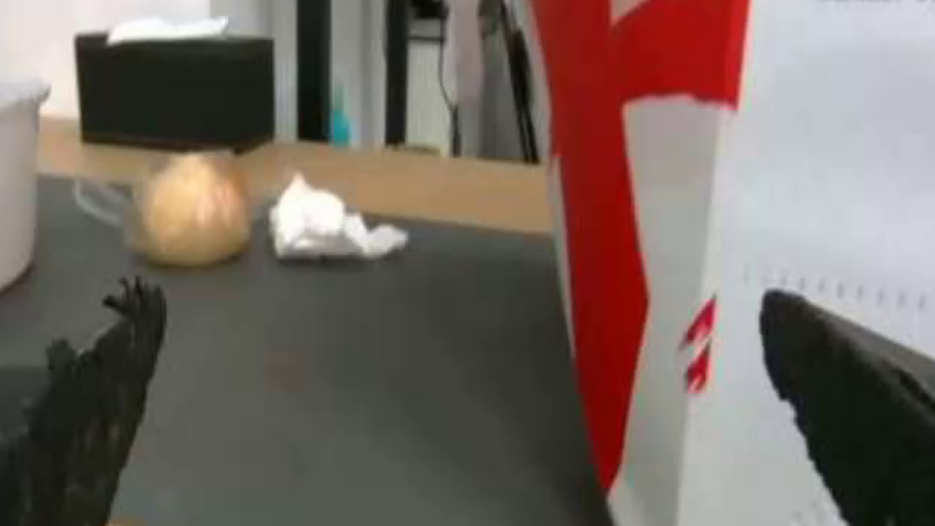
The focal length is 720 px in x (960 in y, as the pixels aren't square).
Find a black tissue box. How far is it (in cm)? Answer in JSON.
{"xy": [186, 95], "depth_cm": 80.6}
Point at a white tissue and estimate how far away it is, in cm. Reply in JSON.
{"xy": [314, 227], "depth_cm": 50.7}
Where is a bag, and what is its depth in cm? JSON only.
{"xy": [814, 3], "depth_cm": 19.1}
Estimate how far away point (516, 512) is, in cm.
29.3
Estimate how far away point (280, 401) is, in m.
0.363
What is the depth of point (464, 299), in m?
0.477
